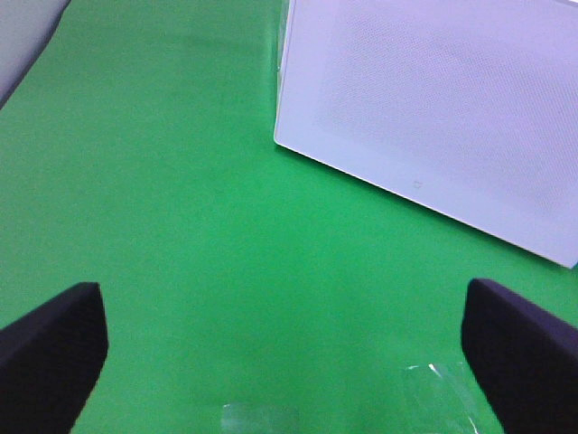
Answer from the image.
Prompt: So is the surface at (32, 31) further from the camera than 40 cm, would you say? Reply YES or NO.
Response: YES

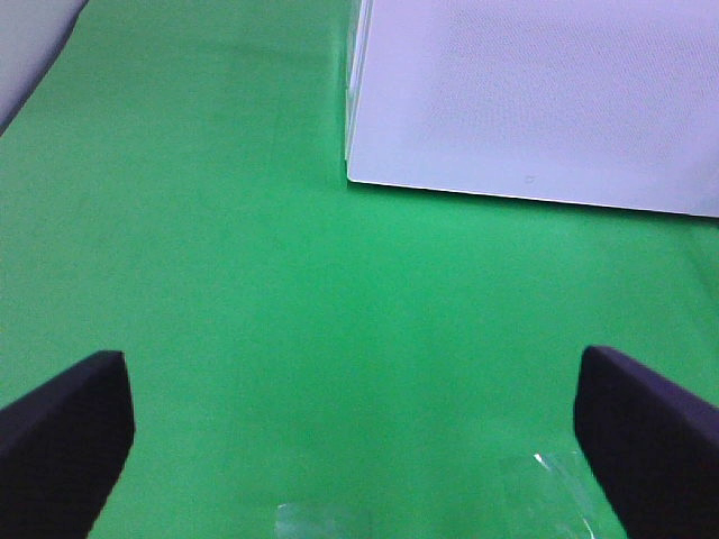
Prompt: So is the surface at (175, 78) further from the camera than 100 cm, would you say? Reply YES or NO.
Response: NO

